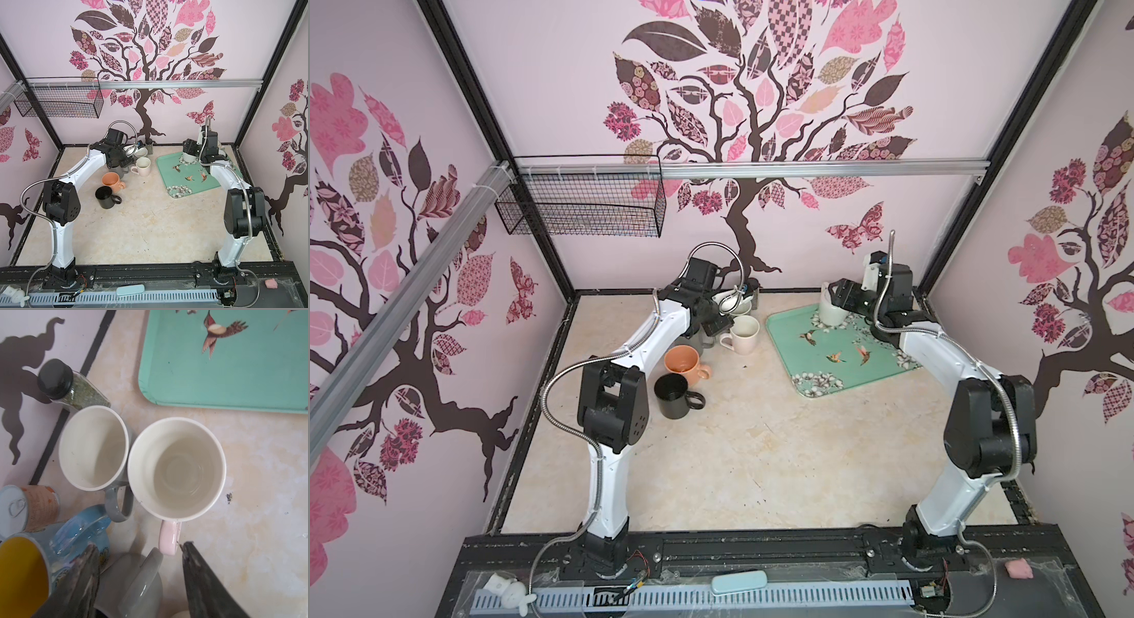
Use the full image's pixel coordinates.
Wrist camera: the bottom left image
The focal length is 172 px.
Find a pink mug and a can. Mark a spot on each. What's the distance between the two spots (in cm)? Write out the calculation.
Pink mug: pixel (176, 470), depth ≈ 24.2 cm
Can: pixel (21, 510), depth ≈ 24.7 cm
Offset across the image ≈ 22.8 cm
Depth offset = 24.7 - 24.2 = 0.5 cm
Straight-line distance = √(offset across the image² + depth offset²) = √(22.8² + 0.5²) = 22.8 cm
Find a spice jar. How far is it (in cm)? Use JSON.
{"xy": [69, 387], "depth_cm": 20.5}
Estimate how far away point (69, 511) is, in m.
0.29
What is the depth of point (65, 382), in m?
0.20
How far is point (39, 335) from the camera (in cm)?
27.9
